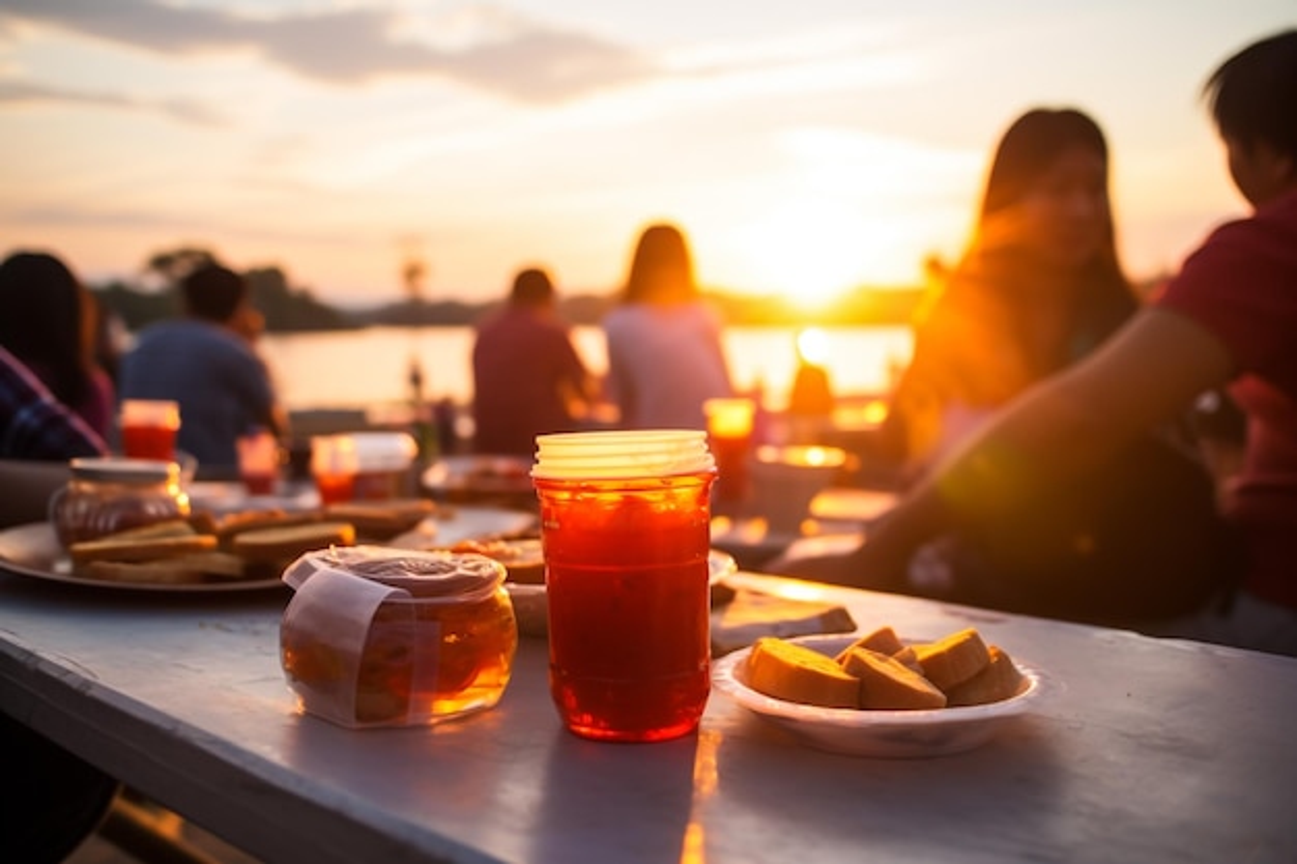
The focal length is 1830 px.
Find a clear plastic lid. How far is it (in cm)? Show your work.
Pixel: (622, 454)
Edge pixels: (537, 458), (709, 450)
Span in the image = sqrt((709 - 537)**2 + (458 - 450)**2) = 172 px
Physical span ~ 8.3 cm
Distance from the camera = focal length * physical span / span in the image = 1830 * 8.3 / 172 = 88.3 cm
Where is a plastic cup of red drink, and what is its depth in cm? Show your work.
Pixel: (628, 579)
Edge pixels: (620, 434), (632, 740)
Span in the image = sqrt((632 - 620)**2 + (740 - 434)**2) = 306 px
Physical span ~ 14.8 cm
Distance from the camera = focal length * physical span / span in the image = 1830 * 14.8 / 306 = 88.5 cm
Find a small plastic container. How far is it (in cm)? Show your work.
Pixel: (396, 635)
Edge pixels: (280, 635), (516, 637)
Span in the image = sqrt((516 - 280)**2 + (637 - 635)**2) = 236 px
Physical span ~ 11.7 cm
Distance from the camera = focal length * physical span / span in the image = 1830 * 11.7 / 236 = 90.7 cm
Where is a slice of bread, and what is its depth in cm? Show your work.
Pixel: (168, 568)
Edge pixels: (77, 572), (243, 566)
Span in the image = sqrt((243 - 77)**2 + (572 - 566)**2) = 166 px
Physical span ~ 11.2 cm
Distance from the camera = focal length * physical span / span in the image = 1830 * 11.2 / 166 = 123.5 cm
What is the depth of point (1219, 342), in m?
1.384
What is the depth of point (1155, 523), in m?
1.553
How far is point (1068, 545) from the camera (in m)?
1.592
